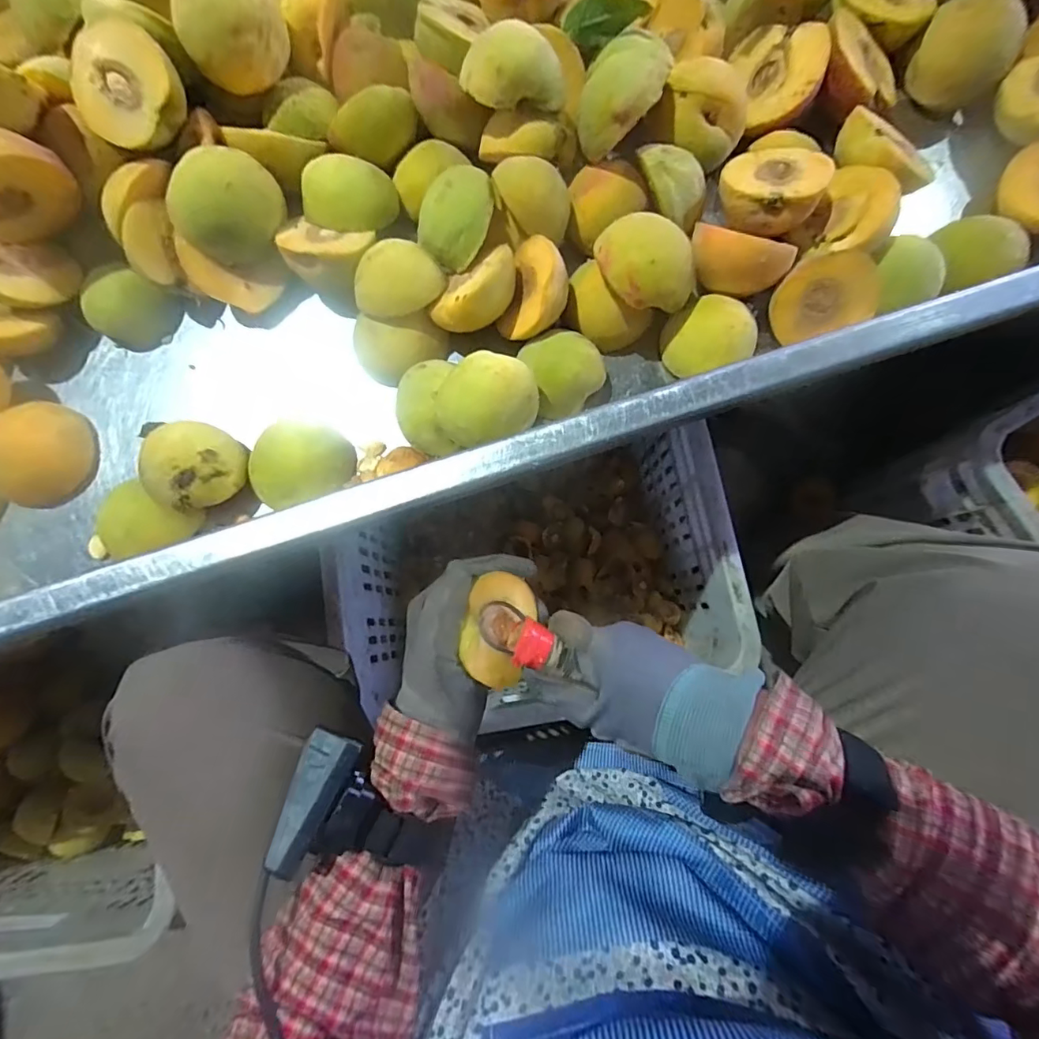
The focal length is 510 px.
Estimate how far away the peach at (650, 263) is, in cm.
29.8
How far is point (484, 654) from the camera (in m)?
0.304
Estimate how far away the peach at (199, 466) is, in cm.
30.7
